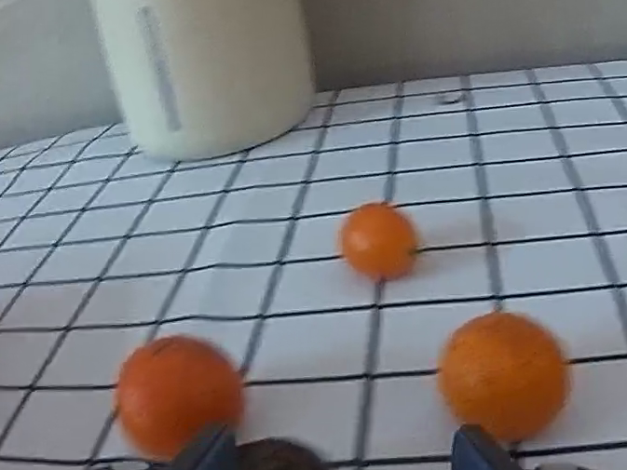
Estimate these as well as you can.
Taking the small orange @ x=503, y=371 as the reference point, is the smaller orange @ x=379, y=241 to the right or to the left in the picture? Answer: Left.
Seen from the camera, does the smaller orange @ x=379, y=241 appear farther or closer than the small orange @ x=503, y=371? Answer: Farther.
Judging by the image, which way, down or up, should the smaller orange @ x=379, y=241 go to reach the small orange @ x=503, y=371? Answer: Down.
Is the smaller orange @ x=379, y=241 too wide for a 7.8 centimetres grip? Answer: No.
